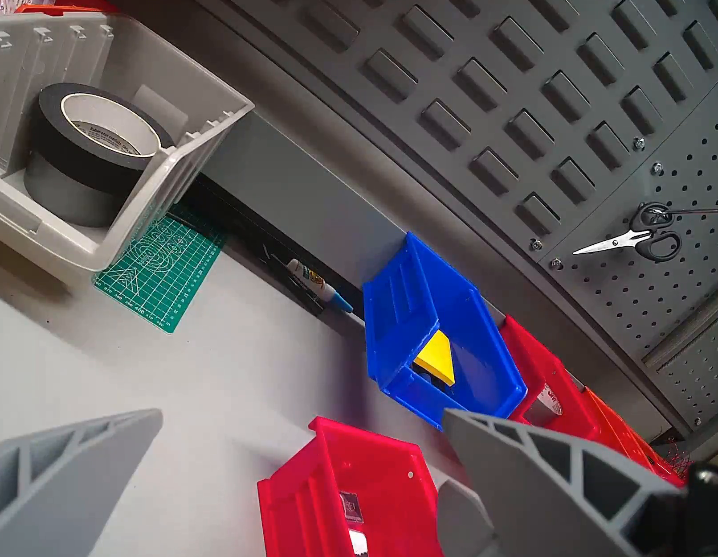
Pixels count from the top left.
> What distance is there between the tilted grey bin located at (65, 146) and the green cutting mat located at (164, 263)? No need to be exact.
Approximately 164 millimeters.
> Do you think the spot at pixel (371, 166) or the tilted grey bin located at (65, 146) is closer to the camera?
I'd say the tilted grey bin located at (65, 146).
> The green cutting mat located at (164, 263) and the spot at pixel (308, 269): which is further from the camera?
The spot at pixel (308, 269) lies farther out.
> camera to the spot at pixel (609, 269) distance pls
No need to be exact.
Maybe 523 millimeters.
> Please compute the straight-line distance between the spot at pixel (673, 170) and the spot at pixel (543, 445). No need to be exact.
Roughly 520 millimeters in a straight line.
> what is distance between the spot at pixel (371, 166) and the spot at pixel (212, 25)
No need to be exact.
That's roughly 212 millimeters.
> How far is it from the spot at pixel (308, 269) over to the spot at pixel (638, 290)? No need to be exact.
About 415 millimeters, straight-line.
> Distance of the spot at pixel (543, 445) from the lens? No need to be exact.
85 millimeters from the camera.
